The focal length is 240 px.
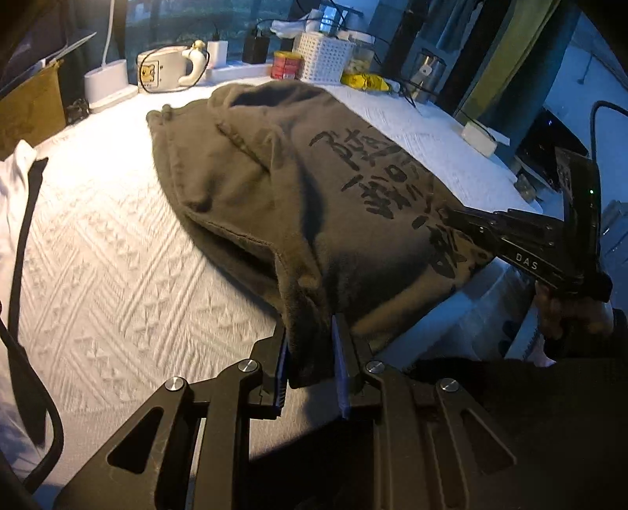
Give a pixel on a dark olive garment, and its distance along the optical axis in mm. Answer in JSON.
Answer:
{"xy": [283, 204], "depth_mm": 150}

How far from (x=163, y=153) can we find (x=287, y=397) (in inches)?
8.86

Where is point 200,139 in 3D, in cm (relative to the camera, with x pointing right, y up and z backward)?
(-10.7, 11.6, -19.5)

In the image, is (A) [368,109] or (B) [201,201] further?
(A) [368,109]

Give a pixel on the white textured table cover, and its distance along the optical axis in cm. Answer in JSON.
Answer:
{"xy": [118, 275], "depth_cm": 12.2}

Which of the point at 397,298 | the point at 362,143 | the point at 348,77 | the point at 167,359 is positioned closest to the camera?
the point at 167,359

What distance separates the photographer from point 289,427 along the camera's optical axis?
105mm

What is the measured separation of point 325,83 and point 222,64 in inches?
8.63

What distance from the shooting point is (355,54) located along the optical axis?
383 millimetres

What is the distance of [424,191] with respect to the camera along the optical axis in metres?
0.227

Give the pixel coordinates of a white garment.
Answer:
[16, 220]

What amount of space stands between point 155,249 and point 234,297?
0.068 m

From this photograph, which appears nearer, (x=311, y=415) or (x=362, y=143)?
(x=311, y=415)

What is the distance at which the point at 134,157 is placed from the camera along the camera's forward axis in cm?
18.1

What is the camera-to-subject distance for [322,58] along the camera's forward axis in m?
0.361

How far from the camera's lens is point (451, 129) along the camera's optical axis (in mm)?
467

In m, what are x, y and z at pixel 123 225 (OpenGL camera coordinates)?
(-0.144, 0.026, -0.141)

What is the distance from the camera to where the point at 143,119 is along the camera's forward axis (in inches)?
8.76

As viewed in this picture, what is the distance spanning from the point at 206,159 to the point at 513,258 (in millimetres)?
262

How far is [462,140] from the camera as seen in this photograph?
443 millimetres
